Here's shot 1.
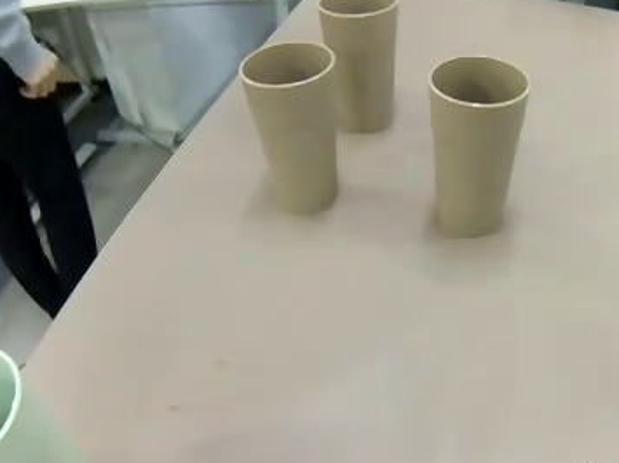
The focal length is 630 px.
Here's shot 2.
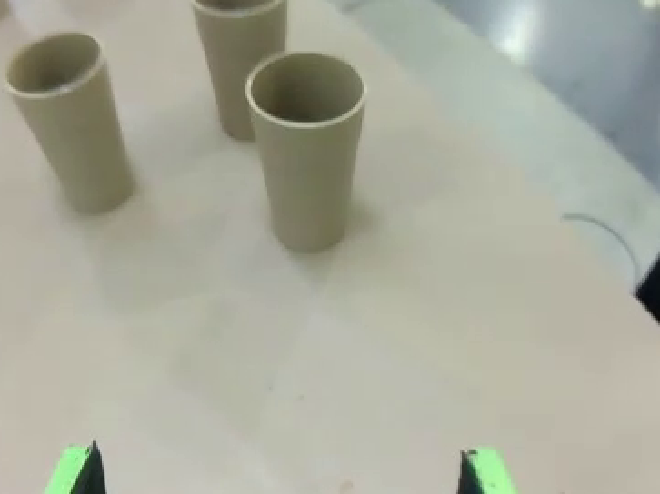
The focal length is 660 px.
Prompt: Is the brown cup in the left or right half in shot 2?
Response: left

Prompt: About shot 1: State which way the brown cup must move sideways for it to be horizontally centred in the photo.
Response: left

